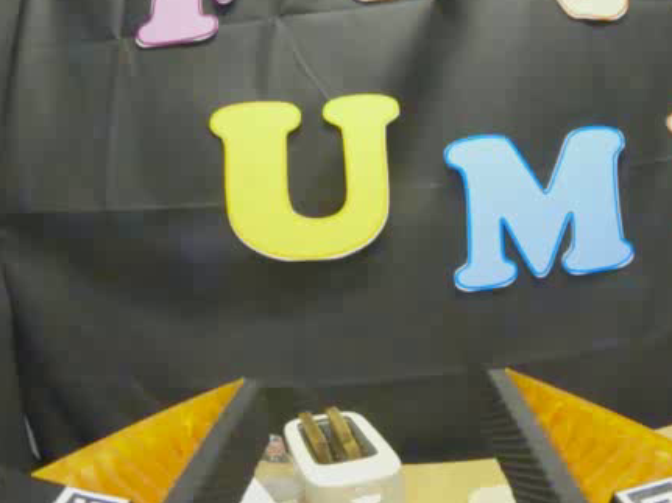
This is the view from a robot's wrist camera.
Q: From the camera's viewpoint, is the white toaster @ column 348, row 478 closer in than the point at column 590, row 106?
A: yes
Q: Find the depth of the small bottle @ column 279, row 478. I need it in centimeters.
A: 64.0 cm
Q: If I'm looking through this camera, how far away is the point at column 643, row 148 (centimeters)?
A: 86.6 cm
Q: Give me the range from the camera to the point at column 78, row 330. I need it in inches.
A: 37.9 in
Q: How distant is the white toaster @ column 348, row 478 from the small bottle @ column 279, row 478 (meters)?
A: 0.096 m
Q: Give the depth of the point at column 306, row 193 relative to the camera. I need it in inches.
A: 37.1 in
